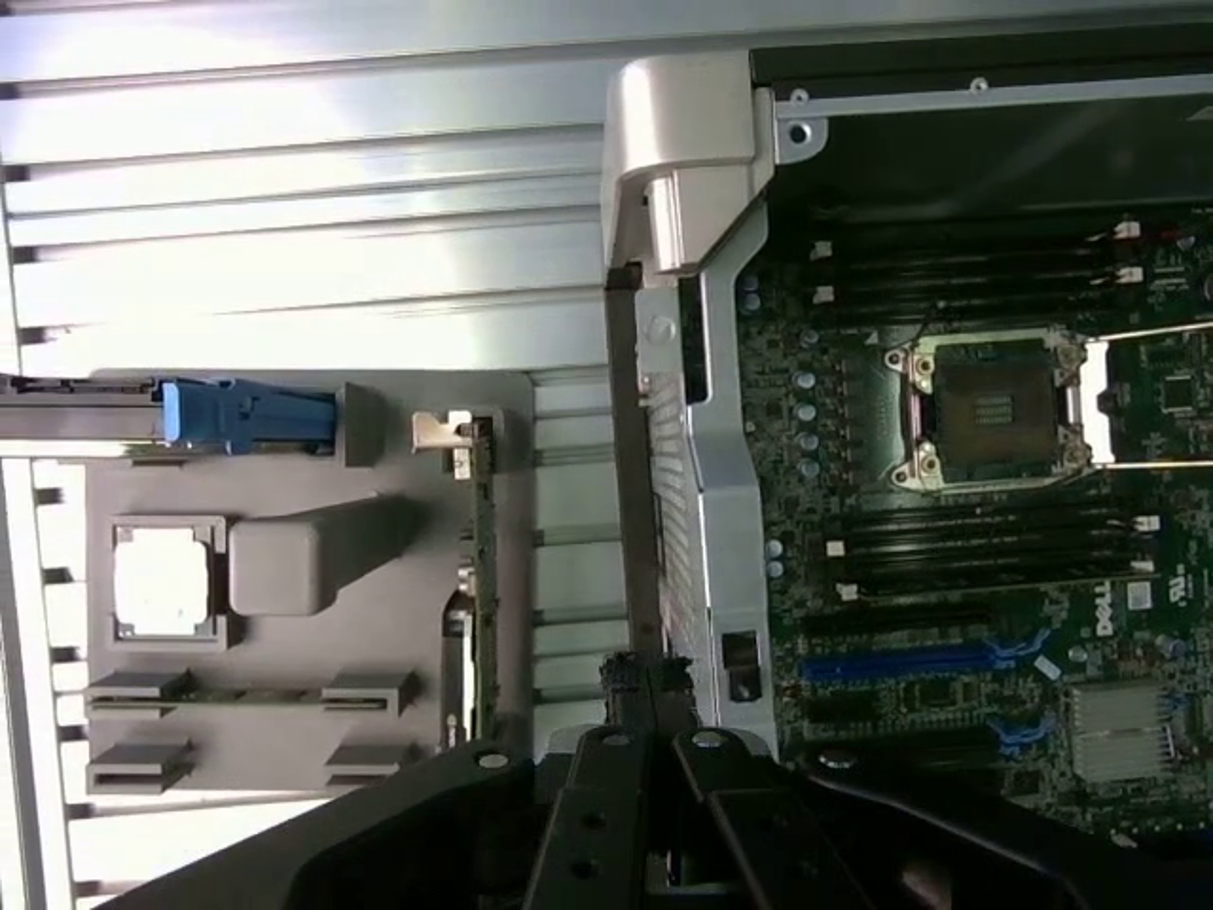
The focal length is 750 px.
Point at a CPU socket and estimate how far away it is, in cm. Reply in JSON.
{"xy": [992, 408], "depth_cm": 35.2}
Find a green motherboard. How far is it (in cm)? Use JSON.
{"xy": [988, 569], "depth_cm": 35.4}
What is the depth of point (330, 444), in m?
0.326
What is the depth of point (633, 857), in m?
0.078
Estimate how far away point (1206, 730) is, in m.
0.361
